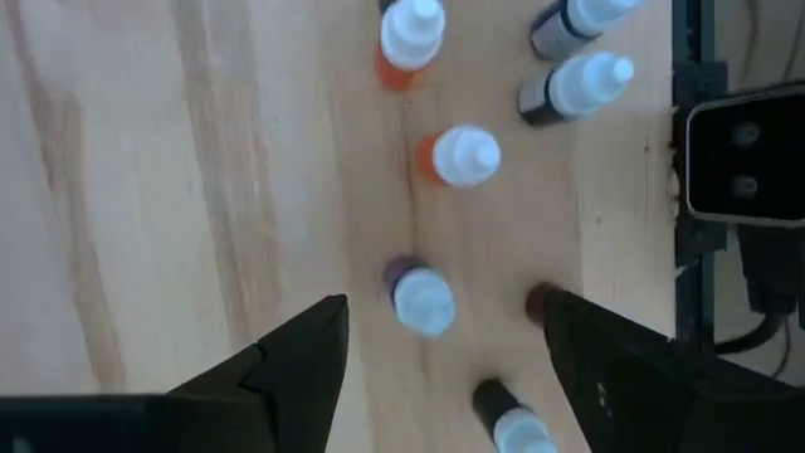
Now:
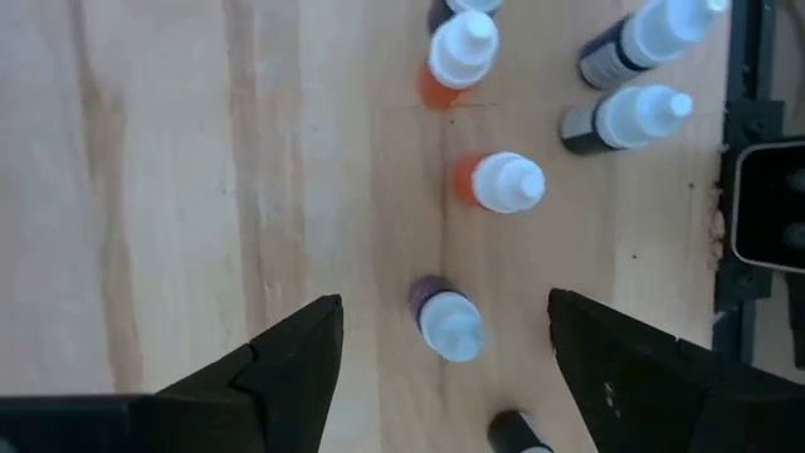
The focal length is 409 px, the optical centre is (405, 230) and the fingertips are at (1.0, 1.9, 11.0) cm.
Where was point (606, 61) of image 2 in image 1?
[555, 32]
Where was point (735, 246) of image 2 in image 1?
[689, 201]
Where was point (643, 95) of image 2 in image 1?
[589, 62]
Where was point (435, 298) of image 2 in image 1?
[407, 276]
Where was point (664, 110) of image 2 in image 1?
[609, 75]
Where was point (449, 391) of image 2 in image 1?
[431, 366]
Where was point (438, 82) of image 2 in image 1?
[392, 65]
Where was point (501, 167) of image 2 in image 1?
[457, 141]
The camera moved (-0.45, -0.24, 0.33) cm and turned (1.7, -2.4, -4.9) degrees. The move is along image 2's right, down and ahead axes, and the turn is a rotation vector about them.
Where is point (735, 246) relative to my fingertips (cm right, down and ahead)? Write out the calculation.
Same point in image 1: (689, 201)
Lens distortion: small
With the camera's turn undone = (689, 201) rotated by (-1.7, 2.4, 4.9) degrees = (716, 238)
Disparity in x = 716 - 735 = -19 px
Pixels from centre = 716 - 405 = 311 px
Depth = (focal length * move right - pixels from centre * move ahead) / disparity = (409 * (-0.45) - 311 * 0.33) / (-19) = (-184.05 - 102.63) / (-19) = -286.68 / (-19) = 15.1 cm
Right of the camera = (x - centre x) * depth / focal length = (735 - 405) * 15.1 / 409 = 12.2 cm
Down from the camera = (y - centre y) * depth / focal length = (246 - 230) * 15.1 / 409 = 0.6 cm
Offset = (right, down, depth) - fingertips = (12.2, 0.6, 15.1) - (1.0, 1.9, 11.0) = (11.2, -1.3, 4.1) cm
Between the fingers? no
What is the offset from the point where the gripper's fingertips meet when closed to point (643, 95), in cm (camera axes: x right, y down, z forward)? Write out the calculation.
Same point in image 1: (589, 62)
Lens distortion: small
With the camera's turn undone = (589, 62) rotated by (-1.7, 2.4, 4.9) degrees = (621, 90)
Disparity in x = 621 - 643 = -22 px
Pixels from centre = 621 - 405 = 216 px
Depth = (focal length * move right - pixels from centre * move ahead) / disparity = (409 * (-0.45) - 216 * 0.33) / (-22) = (-184.05 - 71.28) / (-22) = -255.33 / (-22) = 11.6 cm
Right of the camera = (x - centre x) * depth / focal length = (643 - 405) * 11.6 / 409 = 6.8 cm
Down from the camera = (y - centre y) * depth / focal length = (95 - 230) * 11.6 / 409 = -3.8 cm
Offset = (right, down, depth) - fingertips = (6.8, -3.8, 11.6) - (1.0, 1.9, 11.0) = (5.8, -5.7, 0.6) cm
Between the fingers? no
